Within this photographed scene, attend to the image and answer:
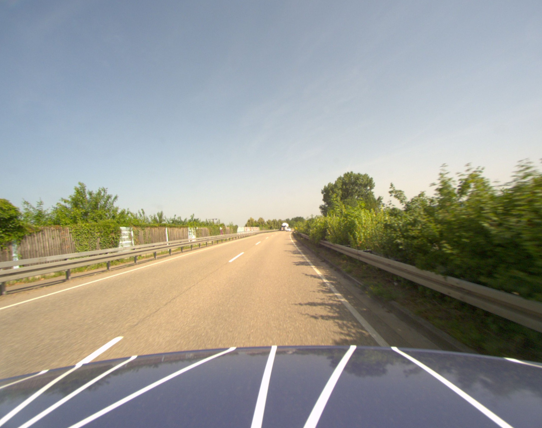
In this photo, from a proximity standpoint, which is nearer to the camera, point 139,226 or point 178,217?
point 139,226

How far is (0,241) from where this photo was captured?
8.72 metres

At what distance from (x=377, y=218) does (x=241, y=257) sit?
8090 mm

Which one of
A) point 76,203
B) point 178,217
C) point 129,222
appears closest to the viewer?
point 76,203

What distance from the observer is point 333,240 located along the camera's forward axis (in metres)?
10.2

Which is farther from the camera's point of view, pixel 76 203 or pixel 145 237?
pixel 145 237

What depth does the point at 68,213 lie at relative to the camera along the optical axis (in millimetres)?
14526

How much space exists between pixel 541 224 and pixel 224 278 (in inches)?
284

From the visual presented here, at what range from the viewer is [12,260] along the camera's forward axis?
9.04m

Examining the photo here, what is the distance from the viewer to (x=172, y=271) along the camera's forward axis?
9756 mm

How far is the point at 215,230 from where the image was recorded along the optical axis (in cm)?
3575

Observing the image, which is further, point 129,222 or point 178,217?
point 178,217

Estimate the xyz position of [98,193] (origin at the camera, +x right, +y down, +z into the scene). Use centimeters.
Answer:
(-1133, -130, 1564)

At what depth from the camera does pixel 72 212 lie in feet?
47.3

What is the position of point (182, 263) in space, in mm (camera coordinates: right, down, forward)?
(-4458, 2544, 11749)

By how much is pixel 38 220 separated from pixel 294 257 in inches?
590

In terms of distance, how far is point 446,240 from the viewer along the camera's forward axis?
12.4ft

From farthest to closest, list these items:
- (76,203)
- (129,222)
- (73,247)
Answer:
(129,222)
(76,203)
(73,247)

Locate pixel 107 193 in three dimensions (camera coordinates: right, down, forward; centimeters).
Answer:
(-1117, -133, 1626)

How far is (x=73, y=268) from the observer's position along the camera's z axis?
837cm

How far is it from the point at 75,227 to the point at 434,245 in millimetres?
15245

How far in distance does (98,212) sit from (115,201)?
4.02ft

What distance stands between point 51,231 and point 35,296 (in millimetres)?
5695
